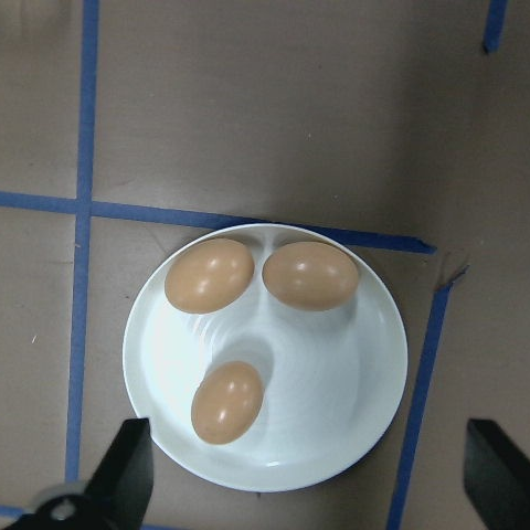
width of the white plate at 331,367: 19 centimetres
